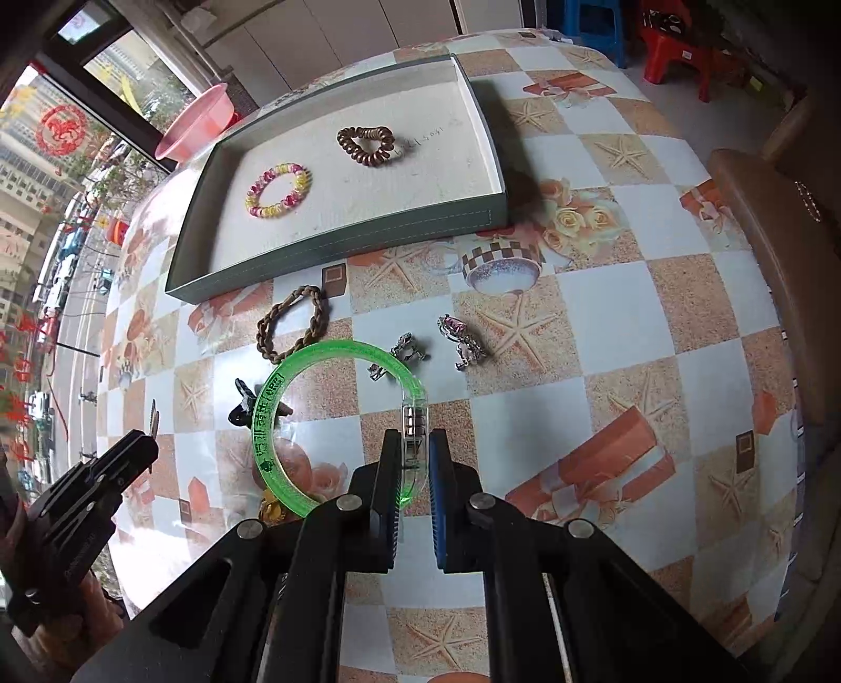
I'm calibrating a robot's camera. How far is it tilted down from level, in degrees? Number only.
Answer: 69
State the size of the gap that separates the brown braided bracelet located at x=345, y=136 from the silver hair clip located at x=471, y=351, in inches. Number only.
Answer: 6
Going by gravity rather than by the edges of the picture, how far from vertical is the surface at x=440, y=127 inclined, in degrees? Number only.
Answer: 88
